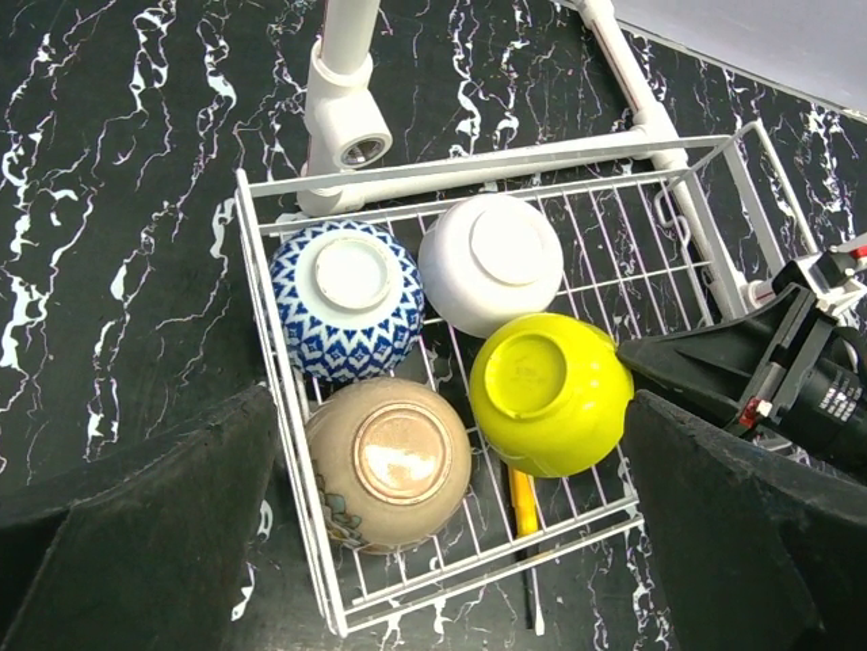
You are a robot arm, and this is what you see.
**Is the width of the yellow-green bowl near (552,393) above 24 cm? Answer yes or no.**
No.

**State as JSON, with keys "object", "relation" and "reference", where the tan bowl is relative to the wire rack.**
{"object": "tan bowl", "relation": "in", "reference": "wire rack"}

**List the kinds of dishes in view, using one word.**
Bowls

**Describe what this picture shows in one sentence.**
Four upside-down bowls sit in a white wire rack on a black marbled surface, with a black robotic gripper beside the yellow-green one.

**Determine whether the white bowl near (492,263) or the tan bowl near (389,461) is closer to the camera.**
The tan bowl.

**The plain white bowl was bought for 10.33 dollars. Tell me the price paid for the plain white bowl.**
10.33 dollars

